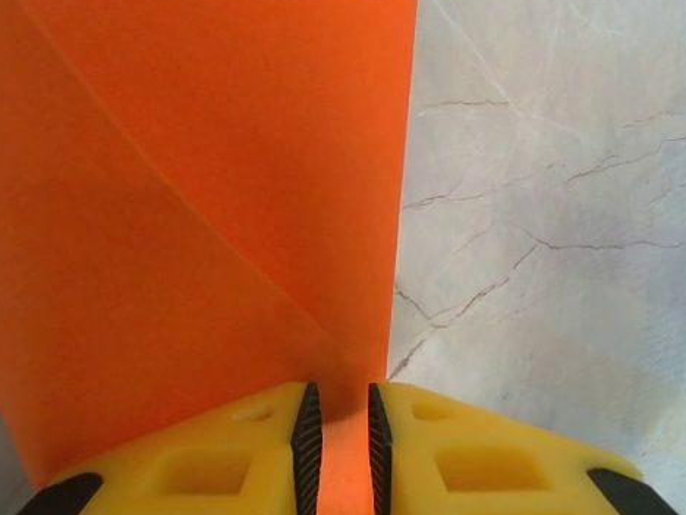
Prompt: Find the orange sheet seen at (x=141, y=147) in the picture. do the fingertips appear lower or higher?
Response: Lower.

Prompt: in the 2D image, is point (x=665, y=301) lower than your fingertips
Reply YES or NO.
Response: NO.

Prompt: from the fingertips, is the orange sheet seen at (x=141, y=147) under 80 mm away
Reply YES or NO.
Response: YES.

